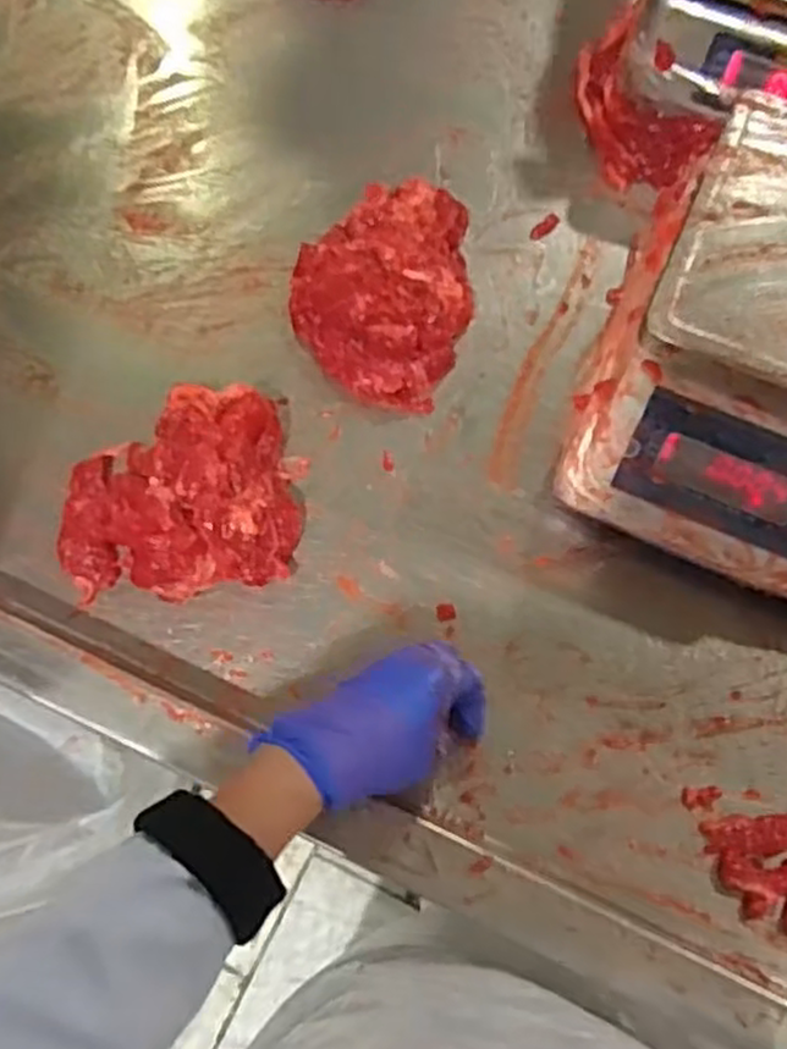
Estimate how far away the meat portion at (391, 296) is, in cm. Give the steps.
Opposite edges: (410, 179), (410, 413)
True span ~ 16.5 cm
Apparent span = 413 - 179 = 234 px
Focal length ~ 880 px
Distance = focal length * true span / apparent span = 880 * 16.5 / 234 = 62.1 cm
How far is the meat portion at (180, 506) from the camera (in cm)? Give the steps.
Opposite edges: (62, 504), (304, 504)
True span ~ 15.9 cm
Apparent span = 304 - 62 = 242 px
Distance = focal length * true span / apparent span = 880 * 15.9 / 242 = 57.8 cm
